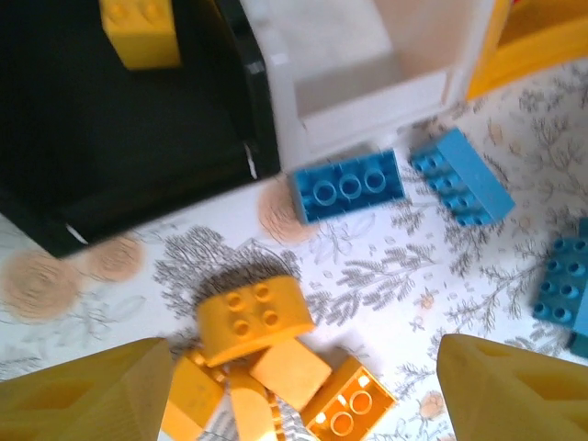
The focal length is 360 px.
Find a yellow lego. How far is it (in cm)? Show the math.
Pixel: (243, 321)
Endpoints: (200, 336), (303, 300)
Apparent size = sqrt((303 - 200)**2 + (336 - 300)**2) = 109 px
Actual size ~ 6.1 cm
Depth = focal length * actual size / apparent size = 360 * 6.1 / 109 = 20.1 cm
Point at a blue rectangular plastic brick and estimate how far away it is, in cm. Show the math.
Pixel: (457, 175)
Endpoints: (432, 142), (493, 223)
Apparent size = sqrt((493 - 432)**2 + (223 - 142)**2) = 101 px
Actual size ~ 6.3 cm
Depth = focal length * actual size / apparent size = 360 * 6.3 / 101 = 22.5 cm
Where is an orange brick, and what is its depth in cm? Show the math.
Pixel: (288, 367)
Endpoints: (265, 351), (316, 391)
Apparent size = sqrt((316 - 265)**2 + (391 - 351)**2) = 65 px
Actual size ~ 3.9 cm
Depth = focal length * actual size / apparent size = 360 * 3.9 / 65 = 21.6 cm
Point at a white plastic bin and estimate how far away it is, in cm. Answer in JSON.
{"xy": [360, 69], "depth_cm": 23.5}
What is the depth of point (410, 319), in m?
0.239
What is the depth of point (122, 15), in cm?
17.2
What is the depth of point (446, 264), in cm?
24.5
